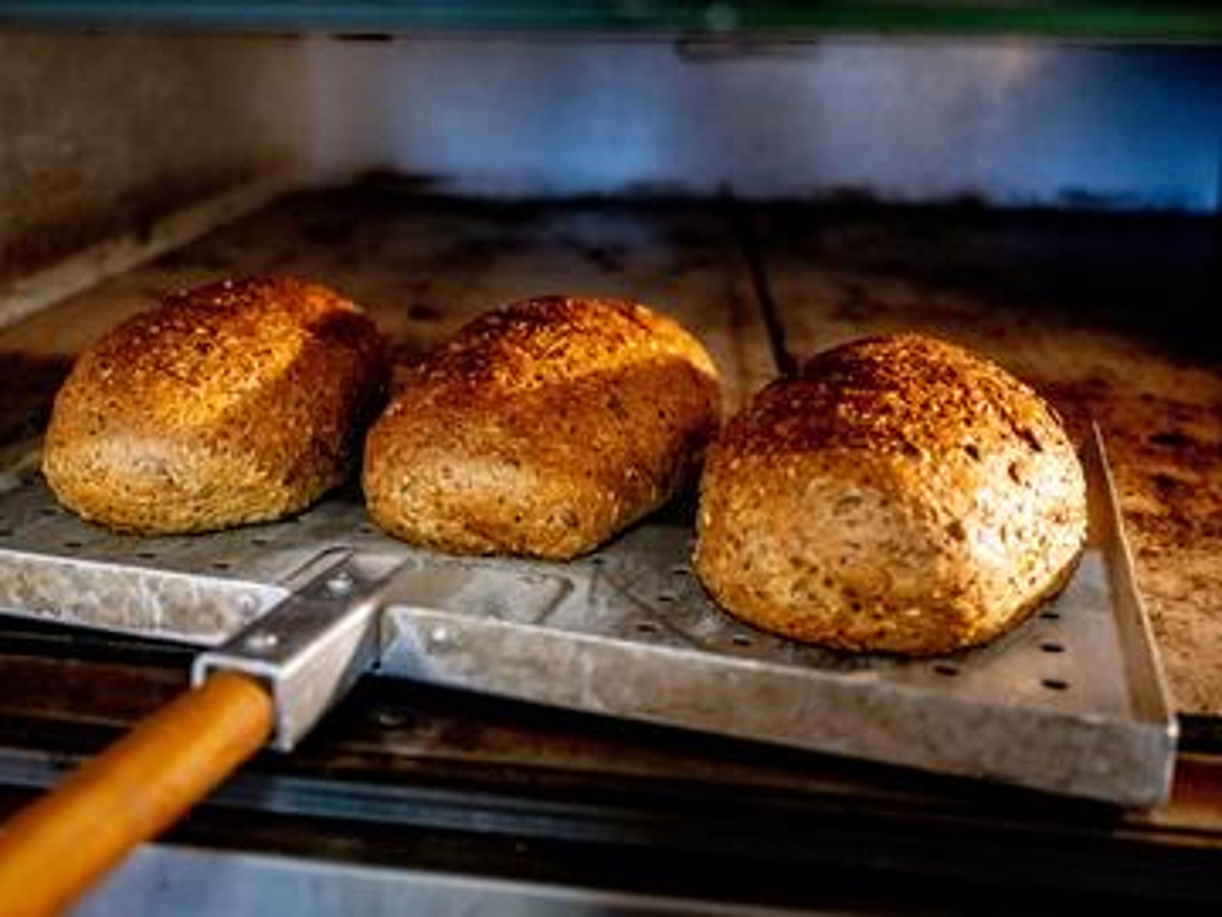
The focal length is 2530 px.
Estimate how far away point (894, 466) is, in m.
1.05
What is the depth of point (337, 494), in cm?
124.9
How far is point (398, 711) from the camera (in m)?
1.05
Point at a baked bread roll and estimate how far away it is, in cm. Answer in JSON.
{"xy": [891, 500], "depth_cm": 104.1}
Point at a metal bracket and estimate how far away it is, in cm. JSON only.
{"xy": [310, 640], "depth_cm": 100.3}
